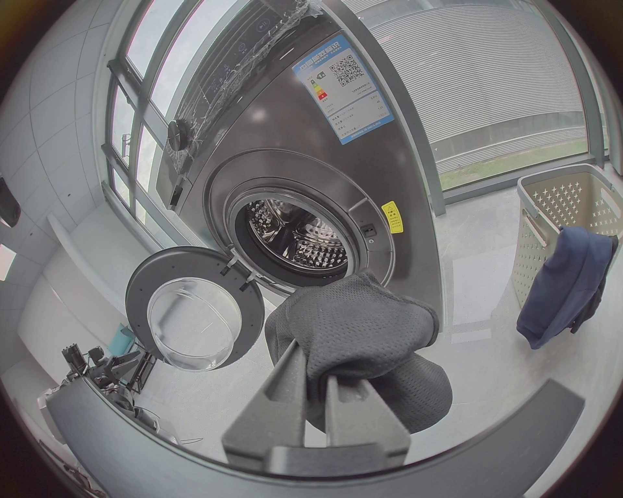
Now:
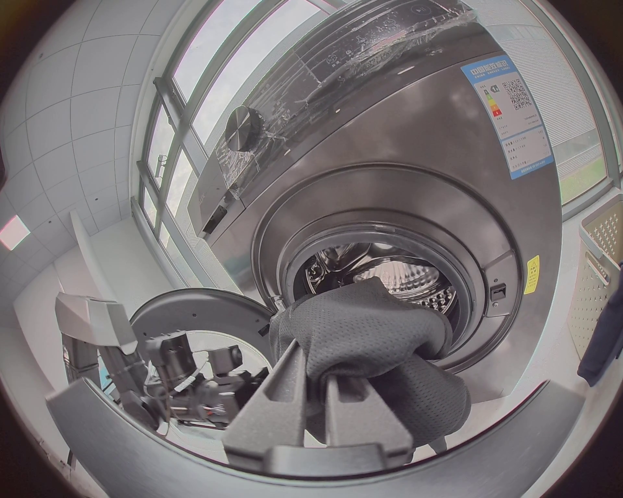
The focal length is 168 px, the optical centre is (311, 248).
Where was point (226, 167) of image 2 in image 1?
[174, 159]
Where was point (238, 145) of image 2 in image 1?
[176, 147]
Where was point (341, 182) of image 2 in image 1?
[240, 163]
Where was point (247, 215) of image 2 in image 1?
[195, 190]
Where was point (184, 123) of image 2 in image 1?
[142, 99]
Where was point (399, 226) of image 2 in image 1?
[280, 188]
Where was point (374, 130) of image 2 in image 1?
[247, 130]
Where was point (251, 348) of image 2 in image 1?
[220, 288]
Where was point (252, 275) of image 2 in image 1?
[209, 231]
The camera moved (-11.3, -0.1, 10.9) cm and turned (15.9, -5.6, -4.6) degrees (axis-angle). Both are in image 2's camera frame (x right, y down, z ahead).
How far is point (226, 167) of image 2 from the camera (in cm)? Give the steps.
Same point in image 1: (174, 159)
Lens distortion: too large to triangulate
Depth by eye ≈ 22.2 cm
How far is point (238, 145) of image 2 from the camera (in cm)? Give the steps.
Same point in image 1: (176, 147)
Lens distortion: too large to triangulate
Depth by eye ≈ 17.8 cm
